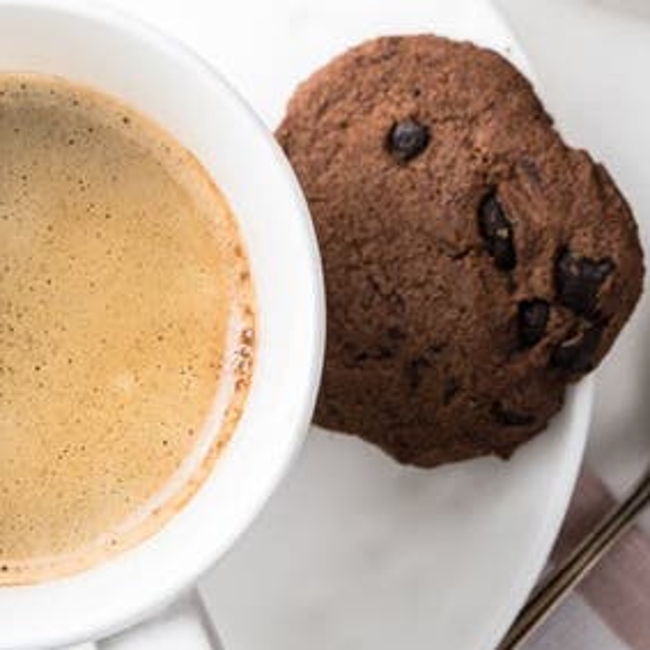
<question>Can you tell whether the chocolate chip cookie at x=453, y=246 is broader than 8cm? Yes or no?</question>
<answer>no</answer>
